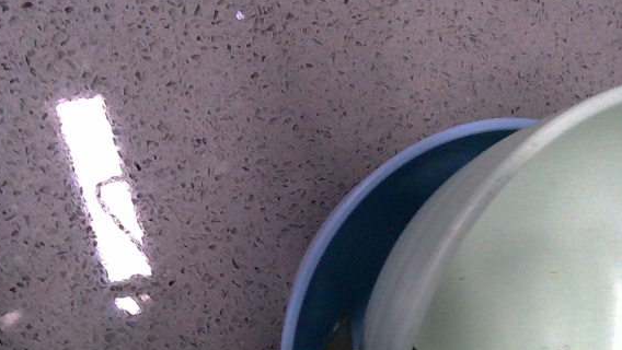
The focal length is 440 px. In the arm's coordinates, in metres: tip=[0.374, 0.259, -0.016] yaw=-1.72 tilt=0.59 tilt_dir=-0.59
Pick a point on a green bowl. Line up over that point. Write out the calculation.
Green bowl: pixel (546, 288)
Where the gripper would land: (288, 285)
Gap right in the image ≈ 0.072 m
Gap up in the image ≈ 0.004 m
Image right, in the arm's axes = (cos(yaw), sin(yaw)) = (cos(-1.72), sin(-1.72)) = (-0.149, -0.989)
Image up, in the arm's axes = (-sin(yaw), cos(yaw)) = (0.989, -0.149)
Move = gap right × image right + gap up × image up = 0.072 × (-0.149, -0.989) + 0.004 × (0.989, -0.149) = (-0.007, -0.072) m
Target = tip + move = (0.374, 0.259) + (-0.007, -0.072) = (0.367, 0.187) m
Distance to move = √((-0.007)² + (-0.072)²) = 0.072 m
Already lined up (within 0.02 m)? 0.072 ≥ 0.02, so no
